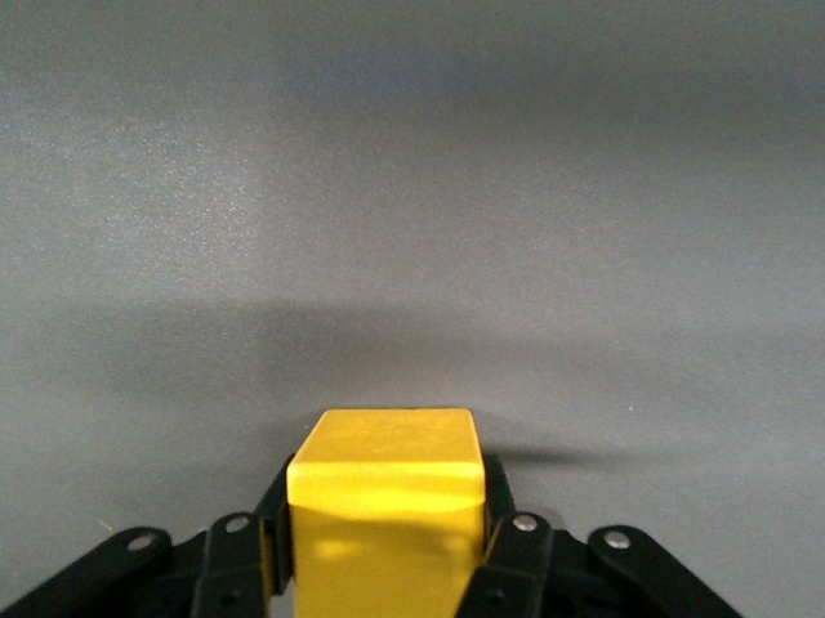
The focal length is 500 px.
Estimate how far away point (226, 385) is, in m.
0.17
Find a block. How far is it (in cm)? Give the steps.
Pixel: (386, 482)
Edge pixels: (290, 513), (486, 513)
Span in pixels = 486 - 290 = 196 px
True span: about 4.9 cm
Depth = focal length * true span / span in pixels = 500 * 4.9 / 196 = 12.5 cm
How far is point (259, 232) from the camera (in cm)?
16.4
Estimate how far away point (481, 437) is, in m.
0.17
